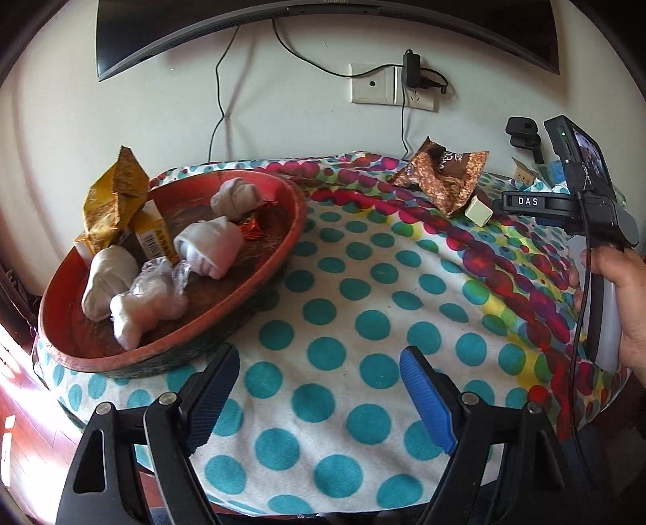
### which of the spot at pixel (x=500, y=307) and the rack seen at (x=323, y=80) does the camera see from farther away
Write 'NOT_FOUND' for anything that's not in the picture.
NOT_FOUND

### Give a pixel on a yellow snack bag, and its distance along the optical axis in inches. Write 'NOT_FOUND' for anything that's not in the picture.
(x=113, y=198), 6.2 inches

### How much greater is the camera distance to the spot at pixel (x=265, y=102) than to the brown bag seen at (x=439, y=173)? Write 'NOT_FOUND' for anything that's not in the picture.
Approximately 4.4 inches.

